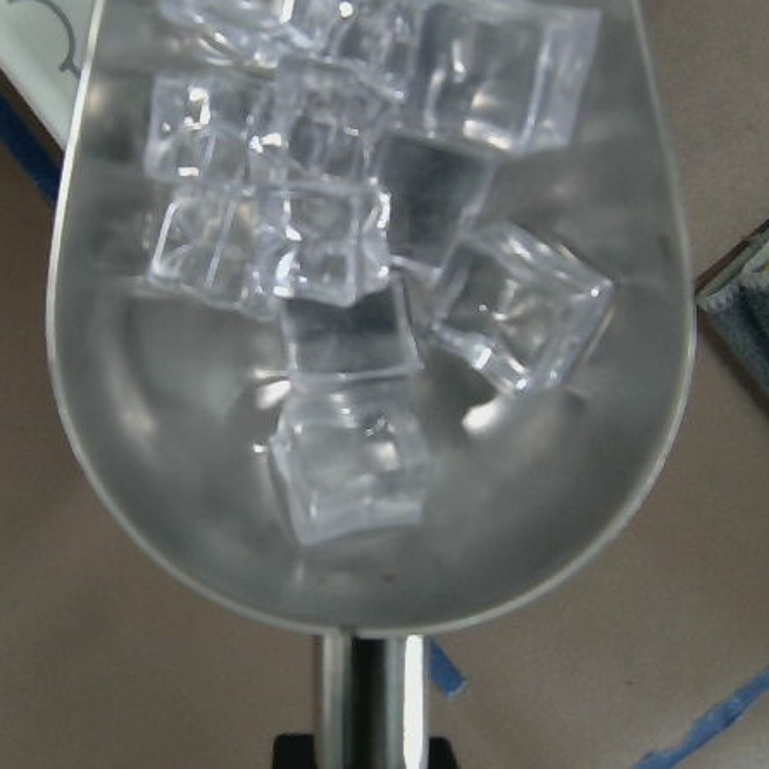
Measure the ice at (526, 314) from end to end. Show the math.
Physical size ~ 2.8 cm
Opposite edges: (449, 263), (581, 351)
Size in the image = sqrt((581 - 449)**2 + (351 - 263)**2) = 159 px
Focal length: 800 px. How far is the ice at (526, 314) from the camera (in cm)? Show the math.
Depth = focal length * physical size / size in the image = 800 * 2.8 / 159 = 14.1 cm
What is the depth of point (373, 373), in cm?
13.7
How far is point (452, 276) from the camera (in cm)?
14.2
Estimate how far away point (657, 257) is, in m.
0.147
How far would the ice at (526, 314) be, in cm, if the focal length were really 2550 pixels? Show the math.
Depth = focal length * physical size / size in the image = 2550 * 2.8 / 159 = 44.9 cm
